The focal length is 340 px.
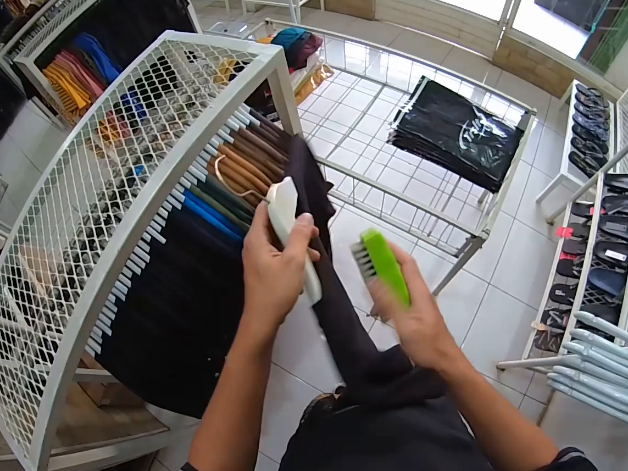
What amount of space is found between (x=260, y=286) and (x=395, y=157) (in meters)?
0.942

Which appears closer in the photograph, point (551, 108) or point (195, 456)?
point (195, 456)

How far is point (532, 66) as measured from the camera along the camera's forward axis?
1654mm

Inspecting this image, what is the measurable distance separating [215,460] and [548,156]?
206.2cm

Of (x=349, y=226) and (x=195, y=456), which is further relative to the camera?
(x=349, y=226)

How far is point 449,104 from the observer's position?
1084 mm

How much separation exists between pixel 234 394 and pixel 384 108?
1.204 m

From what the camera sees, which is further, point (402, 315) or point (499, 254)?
point (499, 254)

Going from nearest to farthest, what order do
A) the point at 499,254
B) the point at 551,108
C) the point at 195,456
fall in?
1. the point at 195,456
2. the point at 499,254
3. the point at 551,108

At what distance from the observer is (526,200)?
1501 mm

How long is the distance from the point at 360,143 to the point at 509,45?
1493mm

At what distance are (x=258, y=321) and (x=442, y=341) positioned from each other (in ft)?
0.623

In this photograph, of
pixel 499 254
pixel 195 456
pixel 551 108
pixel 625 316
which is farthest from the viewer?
pixel 551 108

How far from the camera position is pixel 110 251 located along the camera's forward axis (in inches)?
18.40

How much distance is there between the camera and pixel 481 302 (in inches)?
53.80

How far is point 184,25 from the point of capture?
1650mm

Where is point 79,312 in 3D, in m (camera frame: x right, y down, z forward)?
(-0.383, 0.108, 0.437)

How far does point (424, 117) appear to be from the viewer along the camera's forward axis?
3.489 ft

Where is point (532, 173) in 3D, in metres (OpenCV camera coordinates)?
(1.195, -0.382, 1.580)

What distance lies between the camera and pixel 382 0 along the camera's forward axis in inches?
79.35

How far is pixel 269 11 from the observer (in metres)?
2.417

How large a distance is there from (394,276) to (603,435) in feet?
3.347

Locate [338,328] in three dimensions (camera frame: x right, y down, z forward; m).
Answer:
(0.028, 0.111, 0.396)
